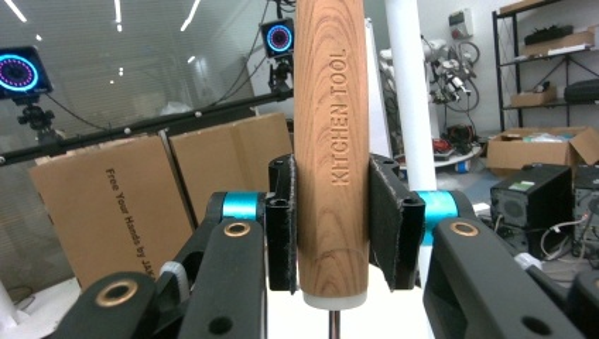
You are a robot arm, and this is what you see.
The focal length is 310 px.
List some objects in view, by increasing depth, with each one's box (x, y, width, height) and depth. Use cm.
black camera ring light: [267, 25, 25, 27], 118.1 cm
black power supply box: [490, 164, 84, 94], 133.0 cm
black power supply box: [574, 165, 25, 93], 133.7 cm
brown cardboard box: [30, 137, 162, 151], 166.7 cm
brown cardboard box: [171, 113, 121, 109], 196.0 cm
brown cardboard box: [521, 31, 74, 24], 210.3 cm
brown cardboard box: [486, 127, 113, 50], 226.3 cm
brown cardboard box: [511, 86, 46, 21], 249.4 cm

